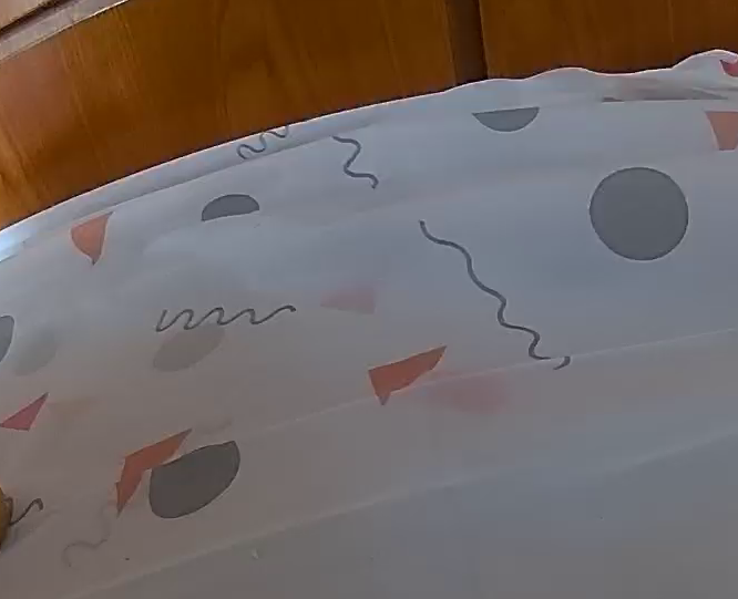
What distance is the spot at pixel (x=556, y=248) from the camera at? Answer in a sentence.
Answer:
Its depth is about 21.4 cm.
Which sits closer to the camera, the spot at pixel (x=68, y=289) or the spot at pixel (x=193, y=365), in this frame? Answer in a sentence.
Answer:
The spot at pixel (x=193, y=365) is closest.
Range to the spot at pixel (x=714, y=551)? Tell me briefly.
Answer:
Estimated at 11.8 cm.
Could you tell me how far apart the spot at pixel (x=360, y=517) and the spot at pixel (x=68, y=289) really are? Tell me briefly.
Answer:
About 22.9 cm.
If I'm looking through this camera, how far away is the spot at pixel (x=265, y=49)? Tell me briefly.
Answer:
Estimated at 40.5 cm.
